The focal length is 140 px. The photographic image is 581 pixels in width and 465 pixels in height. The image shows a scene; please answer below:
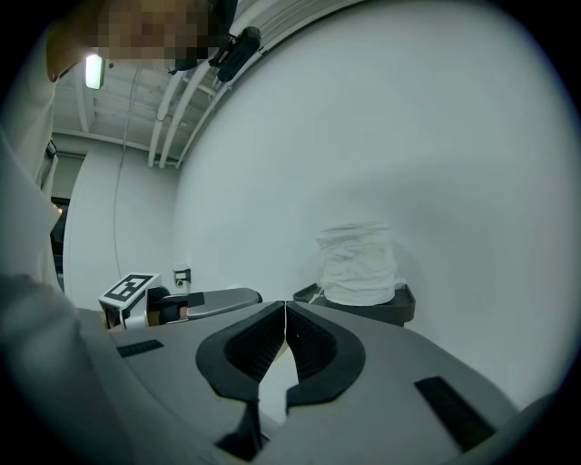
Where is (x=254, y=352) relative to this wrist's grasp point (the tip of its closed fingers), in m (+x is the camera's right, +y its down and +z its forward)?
(-0.014, 0.020, -0.041)

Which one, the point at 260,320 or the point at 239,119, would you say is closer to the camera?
the point at 260,320

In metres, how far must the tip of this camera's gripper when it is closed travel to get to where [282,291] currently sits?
0.235

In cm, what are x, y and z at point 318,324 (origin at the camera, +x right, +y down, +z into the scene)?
(1.6, 5.2, 6.8)

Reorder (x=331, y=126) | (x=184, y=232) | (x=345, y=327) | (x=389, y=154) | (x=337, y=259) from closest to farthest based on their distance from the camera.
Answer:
1. (x=345, y=327)
2. (x=337, y=259)
3. (x=389, y=154)
4. (x=331, y=126)
5. (x=184, y=232)

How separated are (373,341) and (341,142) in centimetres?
33.5

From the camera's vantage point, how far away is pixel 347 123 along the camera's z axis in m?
0.252

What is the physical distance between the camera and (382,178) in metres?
0.208

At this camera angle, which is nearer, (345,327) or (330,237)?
(345,327)

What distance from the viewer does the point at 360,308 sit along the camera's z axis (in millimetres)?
135

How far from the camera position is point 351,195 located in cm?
24.2

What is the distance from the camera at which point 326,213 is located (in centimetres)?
27.2

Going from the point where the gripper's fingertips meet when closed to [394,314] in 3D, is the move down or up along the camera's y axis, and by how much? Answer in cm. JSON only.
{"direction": "down", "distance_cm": 3.7}

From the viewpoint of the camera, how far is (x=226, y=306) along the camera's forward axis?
12.1cm

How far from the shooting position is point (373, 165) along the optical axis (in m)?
0.219

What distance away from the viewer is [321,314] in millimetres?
80

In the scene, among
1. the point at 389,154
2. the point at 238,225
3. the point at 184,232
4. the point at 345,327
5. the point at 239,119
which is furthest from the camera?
the point at 184,232

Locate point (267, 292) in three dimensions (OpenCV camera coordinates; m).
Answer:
(-0.060, 0.166, 0.353)

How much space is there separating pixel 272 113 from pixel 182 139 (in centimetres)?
181.2

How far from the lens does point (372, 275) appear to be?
0.446 ft

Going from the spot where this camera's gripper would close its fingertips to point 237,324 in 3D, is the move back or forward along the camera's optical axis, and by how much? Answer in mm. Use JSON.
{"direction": "back", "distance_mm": 40}

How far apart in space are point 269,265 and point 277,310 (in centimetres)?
27.2

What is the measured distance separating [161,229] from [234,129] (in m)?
1.773

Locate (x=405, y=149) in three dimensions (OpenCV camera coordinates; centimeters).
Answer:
(20.9, -14.9, 18.2)

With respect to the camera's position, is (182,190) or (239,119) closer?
(239,119)

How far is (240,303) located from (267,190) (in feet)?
1.069
